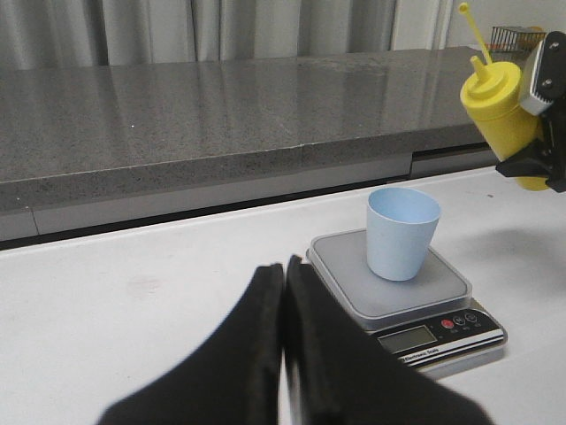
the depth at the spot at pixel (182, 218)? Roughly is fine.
66 centimeters.
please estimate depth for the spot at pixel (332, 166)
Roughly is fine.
70 centimeters.
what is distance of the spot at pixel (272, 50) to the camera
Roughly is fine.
124 centimeters.
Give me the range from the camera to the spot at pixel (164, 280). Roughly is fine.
53 centimeters.
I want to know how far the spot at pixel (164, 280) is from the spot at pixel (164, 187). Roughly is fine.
14 centimeters.
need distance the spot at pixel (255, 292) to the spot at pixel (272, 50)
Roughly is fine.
121 centimeters.
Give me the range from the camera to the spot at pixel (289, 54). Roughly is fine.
124 centimeters.
